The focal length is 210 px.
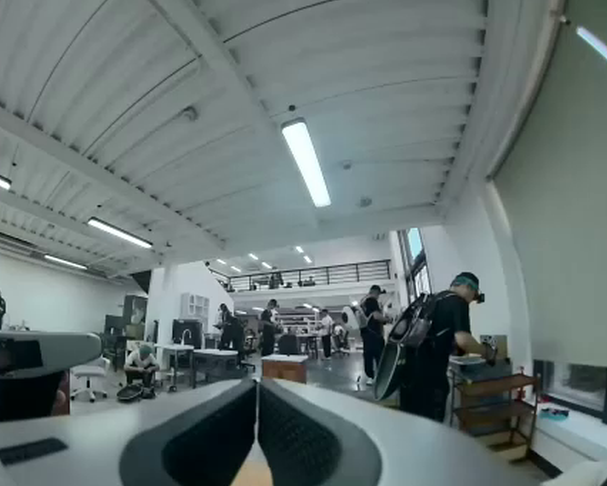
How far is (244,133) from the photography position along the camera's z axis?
1.839 metres

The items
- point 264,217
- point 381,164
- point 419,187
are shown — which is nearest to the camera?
point 381,164

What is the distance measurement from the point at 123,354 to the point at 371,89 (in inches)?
244.19

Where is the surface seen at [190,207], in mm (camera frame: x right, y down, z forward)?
(-1560, -542, 2766)

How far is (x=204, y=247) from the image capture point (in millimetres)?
3945

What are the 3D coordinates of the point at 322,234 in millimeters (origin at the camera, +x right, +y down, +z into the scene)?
(304, -136, 3465)

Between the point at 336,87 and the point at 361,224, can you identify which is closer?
the point at 336,87

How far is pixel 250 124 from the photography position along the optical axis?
69.54 inches

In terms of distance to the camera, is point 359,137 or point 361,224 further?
point 361,224

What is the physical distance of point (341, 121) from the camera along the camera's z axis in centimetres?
185.7

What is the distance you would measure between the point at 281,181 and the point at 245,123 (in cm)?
87.6

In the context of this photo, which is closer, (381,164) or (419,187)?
(381,164)

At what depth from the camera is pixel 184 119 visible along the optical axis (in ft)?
5.157

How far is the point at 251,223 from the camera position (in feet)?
11.003

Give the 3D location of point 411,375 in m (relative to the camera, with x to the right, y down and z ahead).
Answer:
(0.778, 0.868, 1.288)

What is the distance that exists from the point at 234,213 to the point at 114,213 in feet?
6.332

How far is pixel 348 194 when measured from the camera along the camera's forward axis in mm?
2883

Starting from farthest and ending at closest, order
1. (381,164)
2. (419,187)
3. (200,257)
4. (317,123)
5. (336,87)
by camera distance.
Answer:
1. (200,257)
2. (419,187)
3. (381,164)
4. (317,123)
5. (336,87)

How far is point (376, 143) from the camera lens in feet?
6.904

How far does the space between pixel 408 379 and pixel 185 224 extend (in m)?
3.300

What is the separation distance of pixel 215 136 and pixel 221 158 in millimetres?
300

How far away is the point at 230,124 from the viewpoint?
5.664 feet

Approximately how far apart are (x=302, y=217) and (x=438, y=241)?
2199mm
